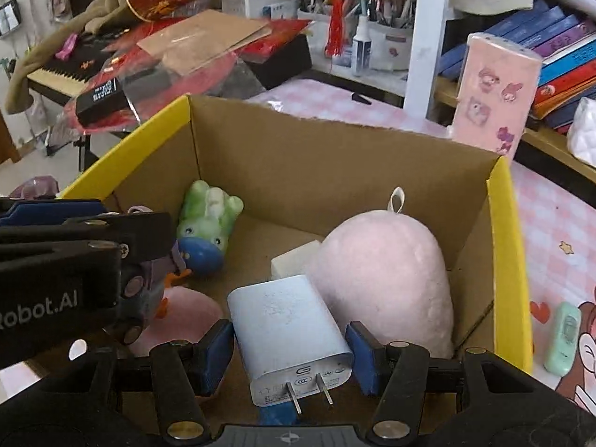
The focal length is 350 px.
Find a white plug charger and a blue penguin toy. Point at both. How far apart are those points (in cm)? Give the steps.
White plug charger: pixel (288, 335), depth ≈ 12.7 cm
Blue penguin toy: pixel (199, 257), depth ≈ 24.5 cm
Difference in the image plane ≈ 6.7 cm
Depth difference = 24.5 - 12.7 = 11.8 cm
Distance = √(difference in the image plane² + depth difference²) = √(6.7² + 11.8²) = 13.6 cm
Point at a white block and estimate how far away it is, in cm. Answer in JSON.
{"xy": [293, 259], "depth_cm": 24.4}
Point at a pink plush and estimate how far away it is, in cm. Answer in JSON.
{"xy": [382, 271], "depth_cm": 16.8}
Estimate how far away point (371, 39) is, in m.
0.550
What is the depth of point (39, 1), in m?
1.390
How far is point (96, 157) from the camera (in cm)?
111.0
